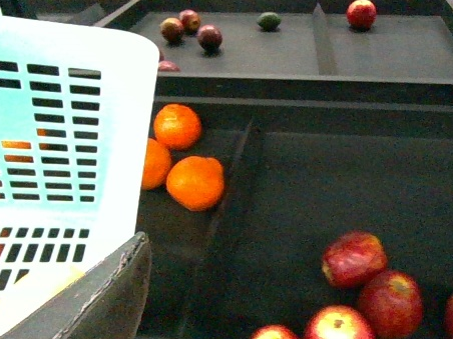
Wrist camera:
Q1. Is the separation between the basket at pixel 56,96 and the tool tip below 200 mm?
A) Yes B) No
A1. B) No

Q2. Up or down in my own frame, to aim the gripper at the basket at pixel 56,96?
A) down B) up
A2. A) down

